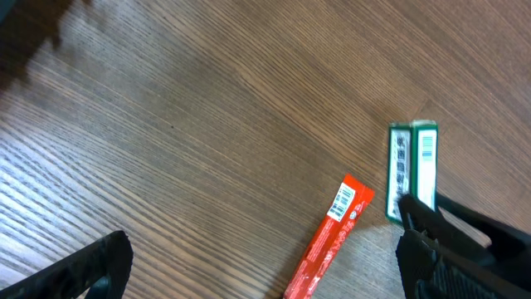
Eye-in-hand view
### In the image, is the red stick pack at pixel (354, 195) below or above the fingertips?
above

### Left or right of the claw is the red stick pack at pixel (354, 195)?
right

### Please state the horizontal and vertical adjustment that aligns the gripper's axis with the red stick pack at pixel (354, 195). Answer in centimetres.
8.2 cm right and 7.6 cm down

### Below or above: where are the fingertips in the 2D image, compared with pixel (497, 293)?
above

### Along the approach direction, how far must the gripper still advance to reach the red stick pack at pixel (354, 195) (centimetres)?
13.7 cm

